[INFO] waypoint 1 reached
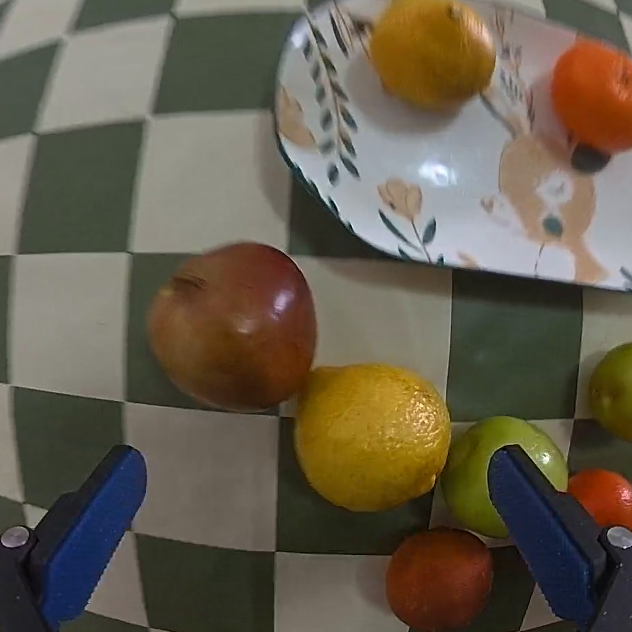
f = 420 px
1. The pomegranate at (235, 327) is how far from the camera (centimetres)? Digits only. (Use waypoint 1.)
13.6
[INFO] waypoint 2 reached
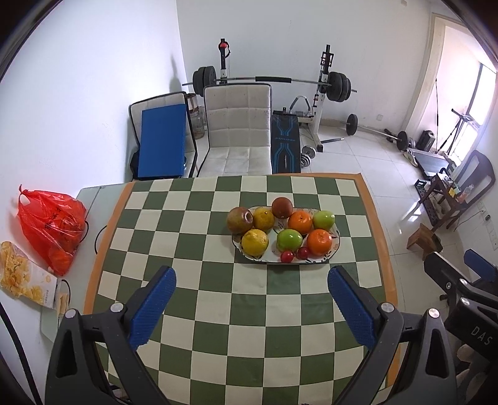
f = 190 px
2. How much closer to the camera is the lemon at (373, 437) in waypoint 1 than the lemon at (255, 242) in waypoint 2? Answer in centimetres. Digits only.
27.1
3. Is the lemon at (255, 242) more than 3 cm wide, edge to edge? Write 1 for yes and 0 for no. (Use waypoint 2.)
1
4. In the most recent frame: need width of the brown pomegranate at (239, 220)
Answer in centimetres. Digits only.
6.2
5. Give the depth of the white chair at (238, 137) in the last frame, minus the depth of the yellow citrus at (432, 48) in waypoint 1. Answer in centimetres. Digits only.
100.0
